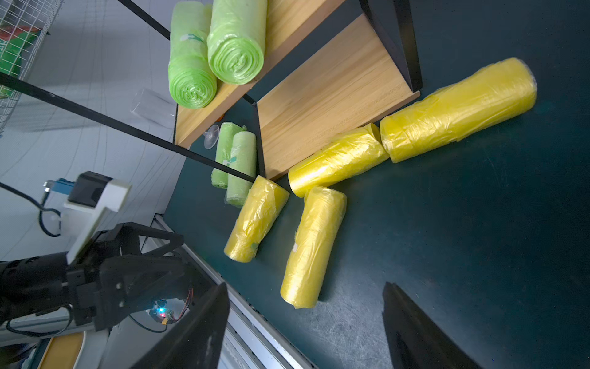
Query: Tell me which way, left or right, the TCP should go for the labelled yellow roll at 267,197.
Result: Left.
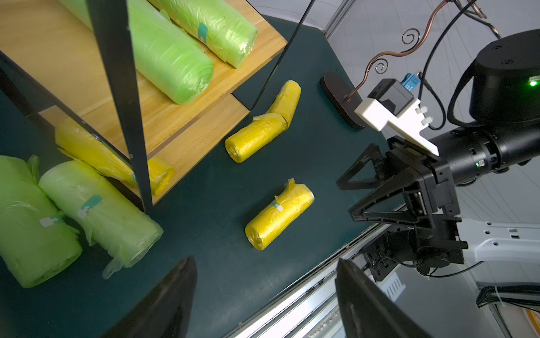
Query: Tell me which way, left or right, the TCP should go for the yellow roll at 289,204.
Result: Right.
